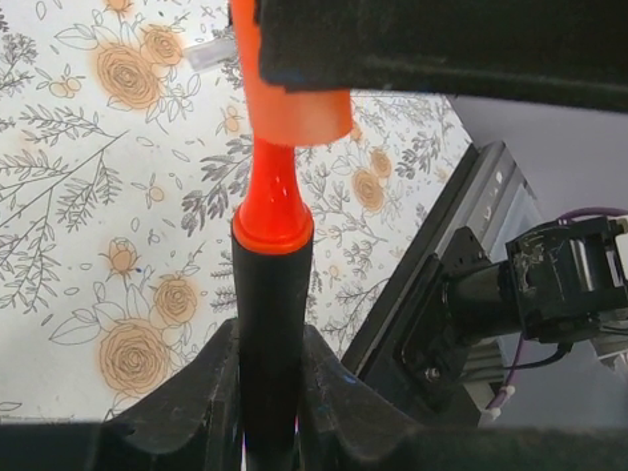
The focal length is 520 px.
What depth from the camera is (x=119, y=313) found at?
0.26m

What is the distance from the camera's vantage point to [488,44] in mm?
70

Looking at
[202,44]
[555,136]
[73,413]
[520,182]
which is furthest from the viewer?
[520,182]

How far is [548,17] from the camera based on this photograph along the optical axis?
0.226 feet

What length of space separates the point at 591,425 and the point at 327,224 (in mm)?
455

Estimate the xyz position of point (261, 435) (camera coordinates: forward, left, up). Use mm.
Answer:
(120, 12, -47)

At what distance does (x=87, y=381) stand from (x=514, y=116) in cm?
58.7

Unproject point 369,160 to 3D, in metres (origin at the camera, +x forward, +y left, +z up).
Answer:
(0.472, -0.048, 0.066)

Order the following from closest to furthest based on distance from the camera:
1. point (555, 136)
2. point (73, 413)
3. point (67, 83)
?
point (73, 413)
point (67, 83)
point (555, 136)

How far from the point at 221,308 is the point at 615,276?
0.27 meters

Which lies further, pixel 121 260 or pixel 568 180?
pixel 568 180

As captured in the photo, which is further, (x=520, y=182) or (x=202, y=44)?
(x=520, y=182)

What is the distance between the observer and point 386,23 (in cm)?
6.8

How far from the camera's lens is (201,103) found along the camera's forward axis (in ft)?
1.16

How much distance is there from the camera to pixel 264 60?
0.07 m

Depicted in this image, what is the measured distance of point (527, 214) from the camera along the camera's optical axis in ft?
2.23

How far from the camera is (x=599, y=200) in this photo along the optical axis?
2.207 ft

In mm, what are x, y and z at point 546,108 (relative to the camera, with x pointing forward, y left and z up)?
(639, -270, 148)

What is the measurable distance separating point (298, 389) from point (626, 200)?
0.67 metres

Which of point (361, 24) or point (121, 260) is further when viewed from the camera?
point (121, 260)

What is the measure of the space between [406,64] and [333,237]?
0.34 meters

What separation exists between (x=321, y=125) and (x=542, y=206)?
702 millimetres

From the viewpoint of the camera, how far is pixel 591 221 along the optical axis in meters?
0.39
